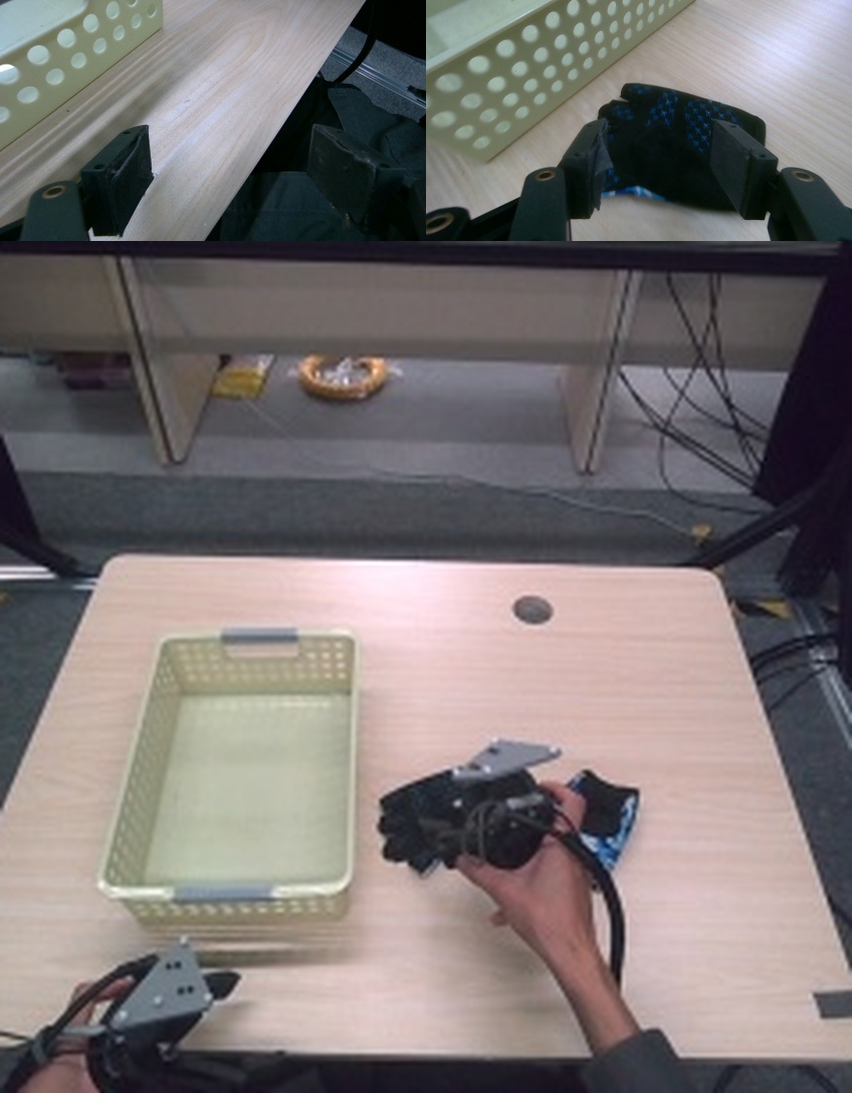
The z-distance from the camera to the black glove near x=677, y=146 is 14.2 centimeters.
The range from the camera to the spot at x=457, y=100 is 10.9 centimeters.
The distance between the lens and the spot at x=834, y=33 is 21.0 centimeters.
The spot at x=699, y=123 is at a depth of 14.7 centimeters.
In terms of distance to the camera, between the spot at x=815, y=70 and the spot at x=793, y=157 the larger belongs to the spot at x=815, y=70.
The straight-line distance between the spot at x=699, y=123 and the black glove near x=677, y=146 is 2.2 centimeters.
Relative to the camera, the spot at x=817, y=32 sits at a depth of 21.1 centimeters.
